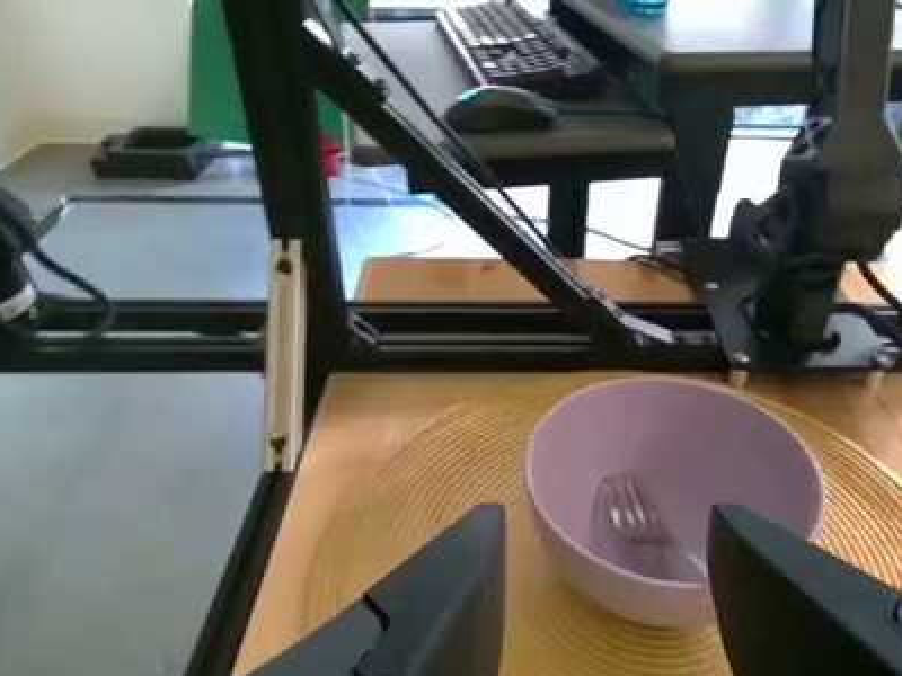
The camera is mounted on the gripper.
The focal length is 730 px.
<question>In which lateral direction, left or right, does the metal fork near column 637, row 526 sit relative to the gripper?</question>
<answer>right</answer>
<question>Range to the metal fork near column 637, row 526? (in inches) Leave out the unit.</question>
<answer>16.6</answer>
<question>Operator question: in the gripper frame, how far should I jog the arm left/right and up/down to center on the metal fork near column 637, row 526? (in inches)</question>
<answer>1.6 right / 6.2 down</answer>
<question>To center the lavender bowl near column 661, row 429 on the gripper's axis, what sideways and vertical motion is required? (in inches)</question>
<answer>2.2 right / 4.2 down</answer>
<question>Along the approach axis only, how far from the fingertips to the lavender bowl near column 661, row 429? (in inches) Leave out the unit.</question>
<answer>11.8</answer>
